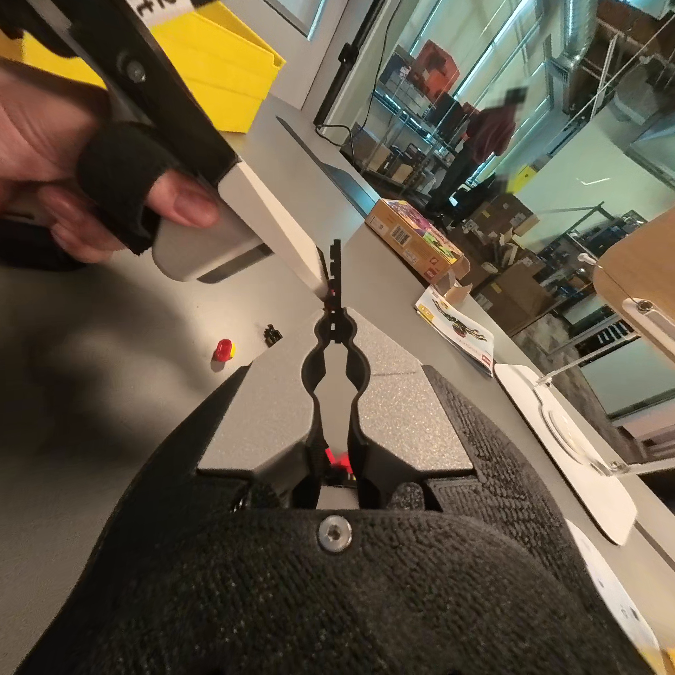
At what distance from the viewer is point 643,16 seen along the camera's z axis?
10.982ft

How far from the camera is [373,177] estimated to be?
3.964 m

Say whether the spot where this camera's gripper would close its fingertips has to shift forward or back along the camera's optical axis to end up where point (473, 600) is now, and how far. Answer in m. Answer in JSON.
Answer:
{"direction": "back", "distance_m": 0.111}

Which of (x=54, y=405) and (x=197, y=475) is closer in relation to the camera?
(x=197, y=475)

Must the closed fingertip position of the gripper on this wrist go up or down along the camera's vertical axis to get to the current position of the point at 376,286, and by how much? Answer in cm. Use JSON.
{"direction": "up", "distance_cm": 5.1}

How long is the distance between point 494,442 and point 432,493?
22 millimetres

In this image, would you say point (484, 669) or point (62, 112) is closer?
point (484, 669)

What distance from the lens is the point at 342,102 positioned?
117.50 inches

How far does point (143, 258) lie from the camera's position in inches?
7.42

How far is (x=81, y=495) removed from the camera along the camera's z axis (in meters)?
0.107

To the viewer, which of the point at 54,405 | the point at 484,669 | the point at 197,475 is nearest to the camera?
the point at 484,669

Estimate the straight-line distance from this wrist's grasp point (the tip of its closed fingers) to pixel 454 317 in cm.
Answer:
33.1

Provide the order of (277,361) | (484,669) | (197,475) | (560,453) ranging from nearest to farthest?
(484,669) → (197,475) → (277,361) → (560,453)

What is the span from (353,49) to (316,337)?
851mm

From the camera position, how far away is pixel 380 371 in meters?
0.094

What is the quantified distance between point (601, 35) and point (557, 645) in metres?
6.812

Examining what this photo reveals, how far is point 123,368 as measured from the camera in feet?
0.464

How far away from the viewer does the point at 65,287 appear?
0.150 meters

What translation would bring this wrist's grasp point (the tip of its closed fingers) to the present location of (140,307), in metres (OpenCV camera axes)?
(-0.115, -0.004, 0.013)

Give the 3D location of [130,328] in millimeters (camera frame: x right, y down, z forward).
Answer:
(-114, -5, 156)

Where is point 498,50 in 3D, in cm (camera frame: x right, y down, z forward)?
(244.6, -436.0, 430.7)

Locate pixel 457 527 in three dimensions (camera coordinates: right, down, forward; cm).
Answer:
(2.2, 3.4, 5.1)

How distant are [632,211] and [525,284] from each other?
4202mm

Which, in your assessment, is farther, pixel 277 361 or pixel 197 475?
pixel 277 361

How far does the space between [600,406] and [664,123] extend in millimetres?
4528

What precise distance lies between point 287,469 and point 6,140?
145mm

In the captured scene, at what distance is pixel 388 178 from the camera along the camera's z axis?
3.923 metres
